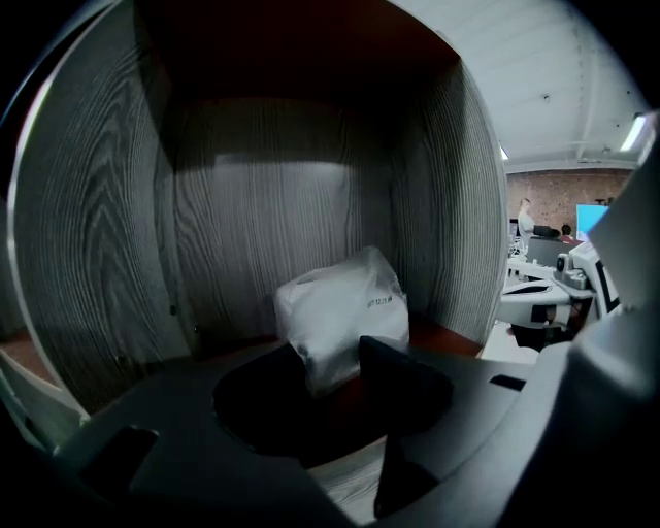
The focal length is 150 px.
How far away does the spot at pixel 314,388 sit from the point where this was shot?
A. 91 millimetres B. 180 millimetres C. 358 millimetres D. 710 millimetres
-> A
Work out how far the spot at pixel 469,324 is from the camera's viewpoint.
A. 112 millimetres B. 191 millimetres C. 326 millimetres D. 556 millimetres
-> A
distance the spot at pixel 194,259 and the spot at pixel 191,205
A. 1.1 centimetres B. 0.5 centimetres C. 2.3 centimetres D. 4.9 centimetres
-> D
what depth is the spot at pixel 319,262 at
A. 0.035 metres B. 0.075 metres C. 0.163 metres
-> C
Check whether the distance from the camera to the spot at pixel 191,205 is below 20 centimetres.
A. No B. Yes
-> B
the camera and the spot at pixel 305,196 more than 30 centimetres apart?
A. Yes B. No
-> B
